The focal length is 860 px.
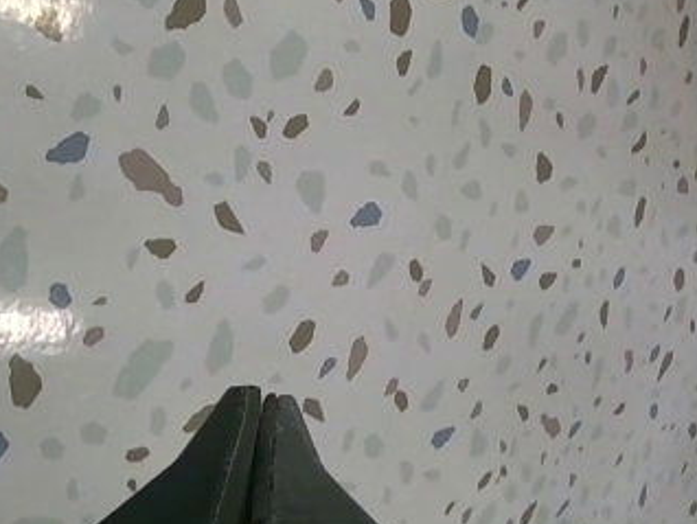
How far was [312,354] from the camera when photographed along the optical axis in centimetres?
37.7

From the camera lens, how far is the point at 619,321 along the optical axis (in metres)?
0.586

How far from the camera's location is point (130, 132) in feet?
0.946

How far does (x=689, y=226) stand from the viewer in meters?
0.635

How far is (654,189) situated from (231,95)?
0.364m

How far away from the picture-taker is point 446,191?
420 millimetres

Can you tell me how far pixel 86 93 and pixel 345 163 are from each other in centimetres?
12.5

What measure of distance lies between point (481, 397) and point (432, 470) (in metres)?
0.050

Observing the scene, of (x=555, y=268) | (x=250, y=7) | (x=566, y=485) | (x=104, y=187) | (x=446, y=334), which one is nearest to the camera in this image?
(x=104, y=187)

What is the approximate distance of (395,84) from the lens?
0.377 metres

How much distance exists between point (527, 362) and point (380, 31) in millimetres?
233

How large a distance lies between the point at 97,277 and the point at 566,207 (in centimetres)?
30.5

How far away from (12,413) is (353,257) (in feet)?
0.534

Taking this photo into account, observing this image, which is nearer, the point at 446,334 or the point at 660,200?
the point at 446,334

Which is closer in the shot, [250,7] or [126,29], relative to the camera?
[126,29]

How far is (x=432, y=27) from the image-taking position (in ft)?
1.270

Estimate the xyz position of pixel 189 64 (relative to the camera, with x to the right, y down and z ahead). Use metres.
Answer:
(-0.056, -0.070, 0.300)

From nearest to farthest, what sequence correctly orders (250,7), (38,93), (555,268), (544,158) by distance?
(38,93) → (250,7) → (544,158) → (555,268)

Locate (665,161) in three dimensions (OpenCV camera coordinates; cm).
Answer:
(21.2, -6.8, 58.3)

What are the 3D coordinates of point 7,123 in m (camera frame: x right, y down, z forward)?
(-0.105, -0.042, 0.257)

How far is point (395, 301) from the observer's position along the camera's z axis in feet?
1.345

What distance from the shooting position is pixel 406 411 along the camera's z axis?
436 millimetres

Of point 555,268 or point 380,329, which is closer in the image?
point 380,329
